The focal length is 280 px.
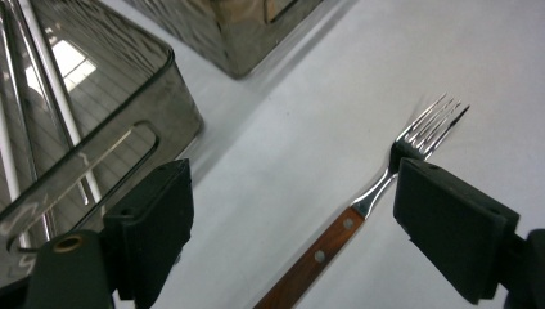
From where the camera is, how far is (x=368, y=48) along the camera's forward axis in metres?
0.231

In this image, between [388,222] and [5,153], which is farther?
[5,153]

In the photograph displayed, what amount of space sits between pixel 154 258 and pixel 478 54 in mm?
273

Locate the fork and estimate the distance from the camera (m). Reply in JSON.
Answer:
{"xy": [334, 237], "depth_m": 0.174}

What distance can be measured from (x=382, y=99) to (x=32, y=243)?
26.0cm

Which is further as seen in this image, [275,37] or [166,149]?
[275,37]

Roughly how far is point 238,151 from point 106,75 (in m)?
0.131

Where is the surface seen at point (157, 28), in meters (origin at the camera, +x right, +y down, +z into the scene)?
(-0.101, -0.111, 0.244)

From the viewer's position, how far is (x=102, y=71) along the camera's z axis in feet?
0.750

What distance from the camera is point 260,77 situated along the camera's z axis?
0.224 meters

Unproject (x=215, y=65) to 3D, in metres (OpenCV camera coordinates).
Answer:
(-0.046, -0.072, 0.225)

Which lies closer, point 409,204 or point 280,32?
point 409,204

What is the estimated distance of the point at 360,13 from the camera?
0.244 meters

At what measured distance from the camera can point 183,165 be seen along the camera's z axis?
0.297 feet

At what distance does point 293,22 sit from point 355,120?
9.7 cm

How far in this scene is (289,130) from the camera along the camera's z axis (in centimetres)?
20.6

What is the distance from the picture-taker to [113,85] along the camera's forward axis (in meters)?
0.223

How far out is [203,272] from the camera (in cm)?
17.4
